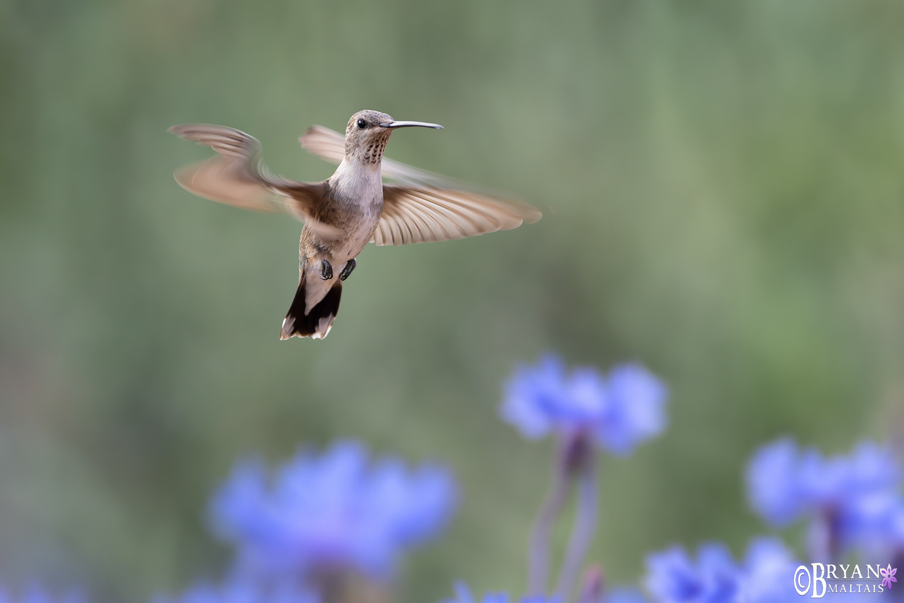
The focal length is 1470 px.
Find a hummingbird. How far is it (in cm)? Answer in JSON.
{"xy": [342, 203], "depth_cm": 44.8}
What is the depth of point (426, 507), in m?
0.519
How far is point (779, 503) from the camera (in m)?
0.559
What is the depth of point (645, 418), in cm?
58.3
